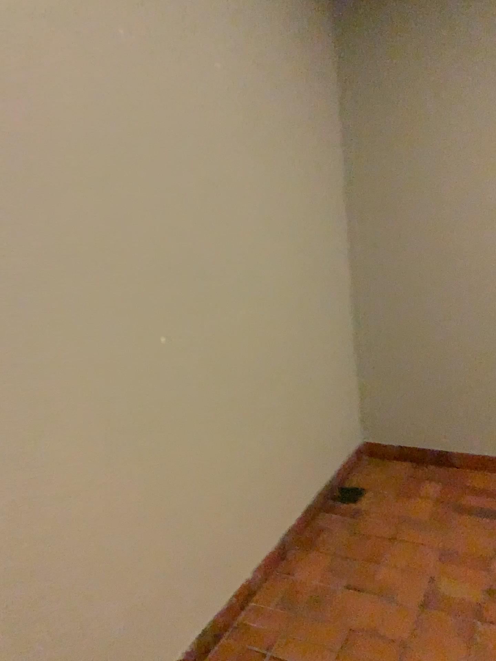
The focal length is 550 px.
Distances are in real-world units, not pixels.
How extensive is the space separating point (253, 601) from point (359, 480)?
107 cm

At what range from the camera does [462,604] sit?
1974 millimetres

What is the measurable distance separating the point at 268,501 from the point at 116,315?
1.26m

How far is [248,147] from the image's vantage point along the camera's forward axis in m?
2.26

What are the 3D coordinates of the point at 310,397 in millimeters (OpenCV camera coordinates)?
(323, 381, 2822)

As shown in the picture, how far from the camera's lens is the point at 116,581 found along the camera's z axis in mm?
1540

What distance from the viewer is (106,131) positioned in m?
1.51

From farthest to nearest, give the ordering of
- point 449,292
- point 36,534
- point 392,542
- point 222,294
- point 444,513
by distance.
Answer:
1. point 449,292
2. point 444,513
3. point 392,542
4. point 222,294
5. point 36,534

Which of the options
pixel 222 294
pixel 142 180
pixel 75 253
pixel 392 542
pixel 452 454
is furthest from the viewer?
pixel 452 454

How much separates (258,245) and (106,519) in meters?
1.27

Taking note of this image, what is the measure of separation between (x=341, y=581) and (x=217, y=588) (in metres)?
0.50

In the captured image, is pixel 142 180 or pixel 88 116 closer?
pixel 88 116

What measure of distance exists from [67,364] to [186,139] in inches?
35.2

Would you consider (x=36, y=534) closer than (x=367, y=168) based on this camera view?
Yes

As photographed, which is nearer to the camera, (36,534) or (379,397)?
(36,534)

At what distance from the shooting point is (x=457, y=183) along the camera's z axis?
9.09 feet

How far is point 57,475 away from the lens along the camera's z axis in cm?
135

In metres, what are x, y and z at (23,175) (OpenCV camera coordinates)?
(-0.52, -0.34, 1.28)

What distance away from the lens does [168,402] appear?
176 cm

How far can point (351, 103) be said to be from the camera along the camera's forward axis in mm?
2961

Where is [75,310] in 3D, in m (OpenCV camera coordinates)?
(-0.44, -0.03, 1.41)

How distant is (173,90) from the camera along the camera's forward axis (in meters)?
1.80

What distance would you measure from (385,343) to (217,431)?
4.75ft
